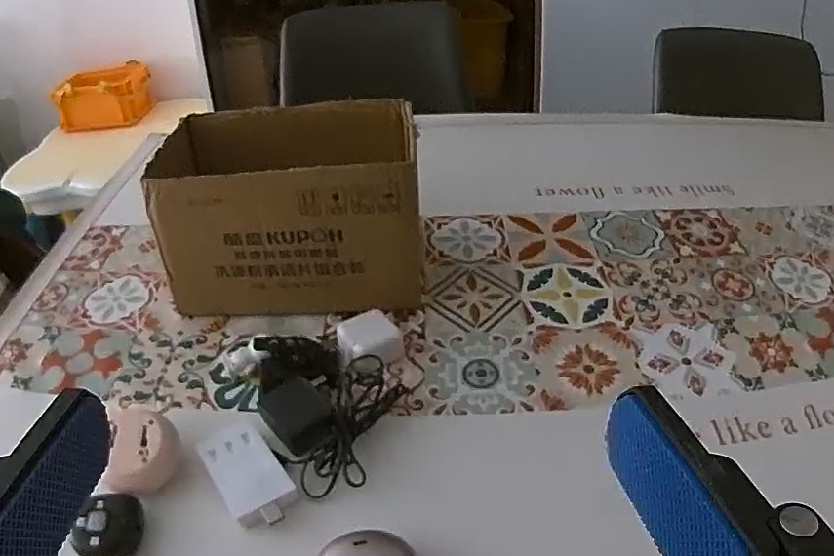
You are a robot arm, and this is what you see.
- When grasped by the same hand, would the cardboard box @ column 276, row 212 stick out further from the fingers than the white charger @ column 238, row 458?
- yes
- After a quarter turn to the right, which edge would the white charger be closer to, the bottom or top?
- top
- If each had a box made to fit it snugly and you swapped their boxes, which would not fit in its new box, the cardboard box @ column 276, row 212 or the white charger?
- the cardboard box
